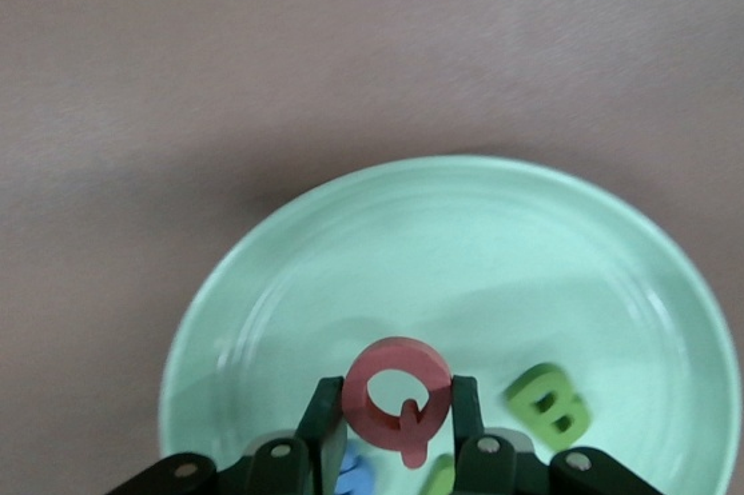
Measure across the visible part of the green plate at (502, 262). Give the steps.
Physical span ~ 17.7 cm
Opposite edges: (198, 293), (733, 355)
Span in pixels = sqrt((733 - 198)**2 + (355 - 293)**2) = 539 px
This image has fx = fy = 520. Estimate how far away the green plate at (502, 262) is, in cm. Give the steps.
Depth = focal length * physical span / span in pixels = 520 * 17.7 / 539 = 17.1 cm
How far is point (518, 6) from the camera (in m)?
0.17
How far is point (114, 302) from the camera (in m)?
0.19
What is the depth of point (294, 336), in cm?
19.2
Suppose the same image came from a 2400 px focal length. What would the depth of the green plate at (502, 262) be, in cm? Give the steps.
Depth = focal length * physical span / span in pixels = 2400 * 17.7 / 539 = 78.8 cm
